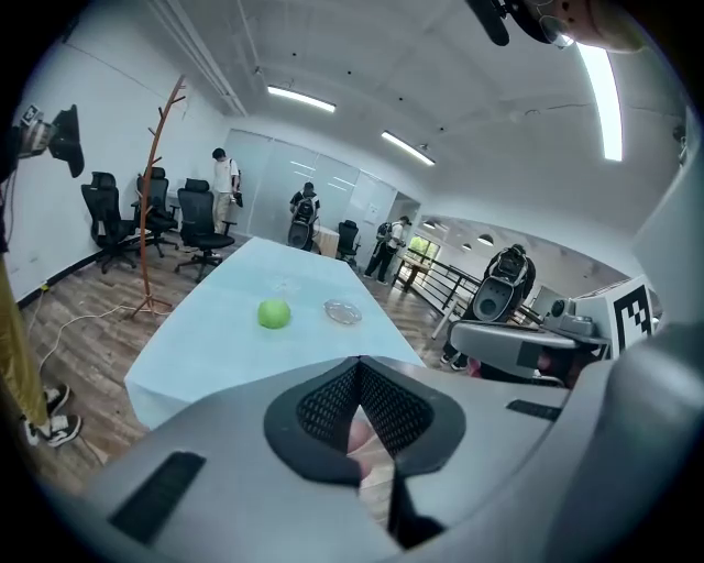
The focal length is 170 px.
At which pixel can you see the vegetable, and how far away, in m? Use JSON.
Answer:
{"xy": [275, 316], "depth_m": 0.440}

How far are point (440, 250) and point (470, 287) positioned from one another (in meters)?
1.889

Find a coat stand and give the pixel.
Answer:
(144, 207)

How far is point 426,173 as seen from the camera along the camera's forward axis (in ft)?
12.941

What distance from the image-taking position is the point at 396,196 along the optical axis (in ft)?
13.617

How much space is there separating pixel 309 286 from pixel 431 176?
16.316 ft

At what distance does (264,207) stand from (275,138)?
5.144 feet

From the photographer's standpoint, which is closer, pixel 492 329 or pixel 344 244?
pixel 492 329

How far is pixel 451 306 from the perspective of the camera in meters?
2.142

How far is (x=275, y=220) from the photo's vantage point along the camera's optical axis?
3.478 meters

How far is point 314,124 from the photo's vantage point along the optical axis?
9.357 feet

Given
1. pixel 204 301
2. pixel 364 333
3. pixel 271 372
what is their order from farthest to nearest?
pixel 364 333
pixel 204 301
pixel 271 372

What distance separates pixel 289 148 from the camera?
295.7 centimetres

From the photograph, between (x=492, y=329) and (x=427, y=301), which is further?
(x=427, y=301)

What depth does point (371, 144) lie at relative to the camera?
3.355 m

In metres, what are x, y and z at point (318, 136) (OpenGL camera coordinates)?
(-0.781, 3.133, -3.006)

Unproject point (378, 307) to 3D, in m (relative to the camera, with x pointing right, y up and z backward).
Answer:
(0.131, -0.155, -0.842)

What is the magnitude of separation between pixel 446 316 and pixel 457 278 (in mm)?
1841

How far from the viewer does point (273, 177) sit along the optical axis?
3.099 metres
